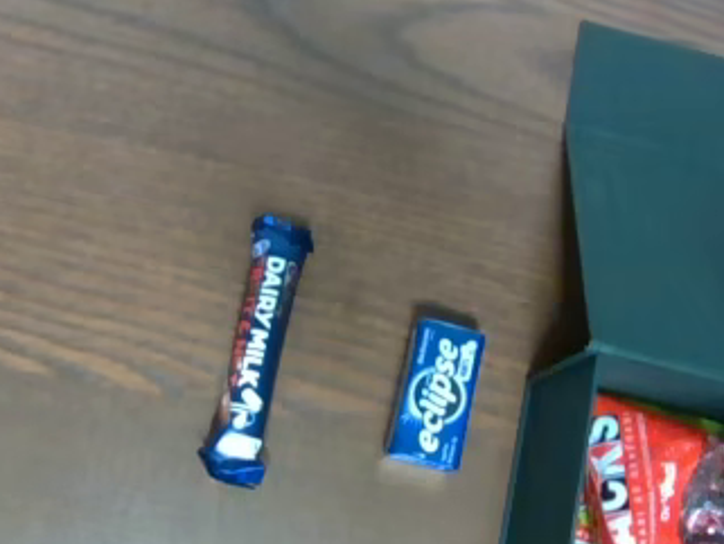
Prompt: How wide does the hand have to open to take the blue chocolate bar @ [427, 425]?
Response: 39 mm.

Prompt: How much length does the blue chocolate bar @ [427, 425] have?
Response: 77 mm.

